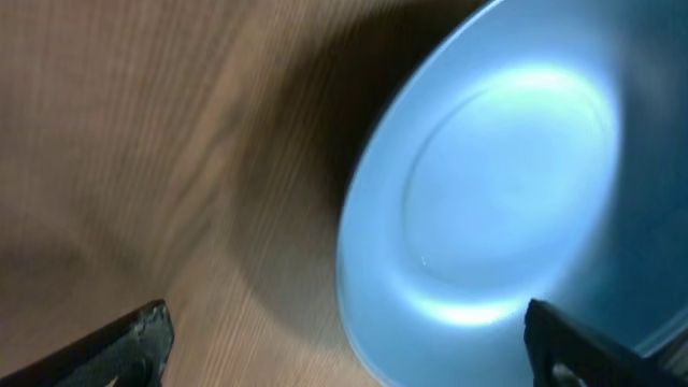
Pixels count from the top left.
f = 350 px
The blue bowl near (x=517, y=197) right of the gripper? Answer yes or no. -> yes
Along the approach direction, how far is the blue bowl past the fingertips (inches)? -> ~3.9 inches
